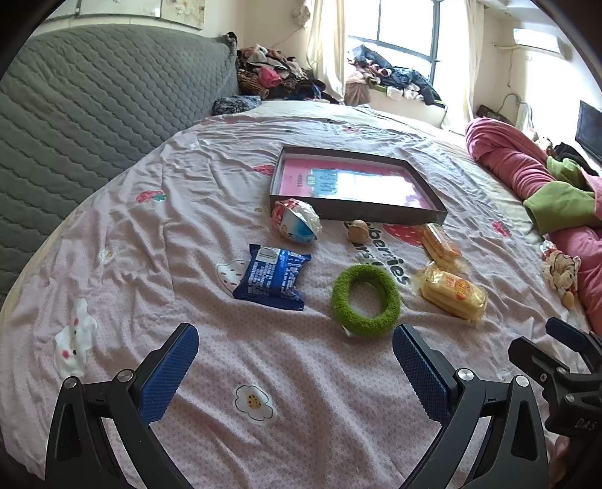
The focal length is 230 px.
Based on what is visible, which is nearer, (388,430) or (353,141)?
(388,430)

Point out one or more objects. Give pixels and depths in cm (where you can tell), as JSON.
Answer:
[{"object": "shallow dark box", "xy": [438, 216], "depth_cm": 33.8}, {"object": "grey quilted headboard", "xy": [94, 113]}, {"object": "green fuzzy ring", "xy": [367, 301]}, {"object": "blue snack packet", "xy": [273, 276], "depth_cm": 22.7}, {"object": "walnut", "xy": [357, 230], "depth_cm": 30.0}]

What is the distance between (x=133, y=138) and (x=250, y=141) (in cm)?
39.8

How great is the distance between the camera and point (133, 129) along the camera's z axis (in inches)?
20.39

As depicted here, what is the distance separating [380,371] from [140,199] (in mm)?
454

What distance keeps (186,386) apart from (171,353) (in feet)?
0.359

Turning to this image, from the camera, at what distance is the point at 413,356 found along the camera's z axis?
86mm

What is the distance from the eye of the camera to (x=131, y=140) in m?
0.523

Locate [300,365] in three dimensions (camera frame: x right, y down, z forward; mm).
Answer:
(2, 88, 177)

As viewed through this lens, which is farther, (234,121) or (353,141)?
(234,121)

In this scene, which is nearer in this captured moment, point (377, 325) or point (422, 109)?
point (377, 325)

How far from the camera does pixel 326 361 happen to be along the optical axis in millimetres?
180

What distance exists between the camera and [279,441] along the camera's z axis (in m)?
0.132

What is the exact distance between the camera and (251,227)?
31.6 cm

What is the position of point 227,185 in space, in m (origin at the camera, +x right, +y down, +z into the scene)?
(-0.129, -0.134, 0.403)

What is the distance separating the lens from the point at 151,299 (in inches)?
8.38

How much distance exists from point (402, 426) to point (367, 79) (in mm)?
2979

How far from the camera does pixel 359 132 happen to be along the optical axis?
2.434 ft
